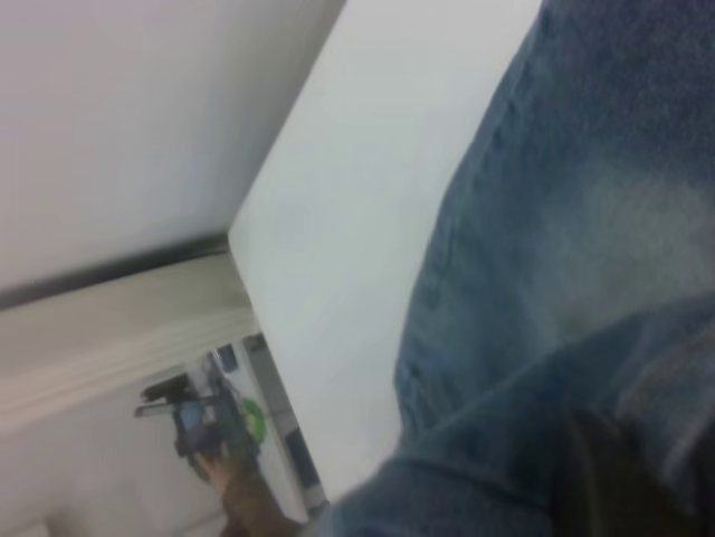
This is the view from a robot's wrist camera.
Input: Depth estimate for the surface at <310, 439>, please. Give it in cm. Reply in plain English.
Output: The estimated depth of the surface at <310, 439> from the camera is 88.2 centimetres.
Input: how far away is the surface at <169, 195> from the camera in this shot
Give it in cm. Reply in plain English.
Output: From where the picture was taken, the surface at <169, 195> is about 80.8 centimetres away.
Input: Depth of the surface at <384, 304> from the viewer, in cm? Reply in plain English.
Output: The surface at <384, 304> appears at a camera distance of 52.7 centimetres.
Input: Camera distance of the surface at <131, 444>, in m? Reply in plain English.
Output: Measured from the camera, the surface at <131, 444> is 3.074 metres away.
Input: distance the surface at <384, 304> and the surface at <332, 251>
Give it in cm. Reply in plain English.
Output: The straight-line distance between the surface at <384, 304> and the surface at <332, 251> is 8.7 centimetres.
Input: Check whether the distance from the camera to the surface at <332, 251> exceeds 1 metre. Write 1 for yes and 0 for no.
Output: 0
